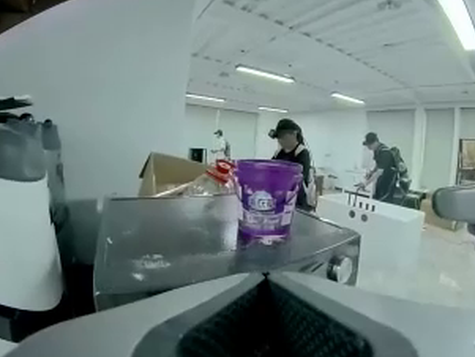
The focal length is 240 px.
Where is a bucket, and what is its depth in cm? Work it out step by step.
Position in the image: (267, 184)
Edge pixels: (240, 201), (295, 201)
Apparent span = 295 - 240 = 55 px
Actual span ≈ 12.8 cm
Depth = focal length × actual span / apparent span = 240 × 12.8 / 55 = 55.9 cm
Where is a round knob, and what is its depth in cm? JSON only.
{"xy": [340, 267], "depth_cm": 49.7}
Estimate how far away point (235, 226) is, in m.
0.590
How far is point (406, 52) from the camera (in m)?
3.079
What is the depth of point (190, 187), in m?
1.101
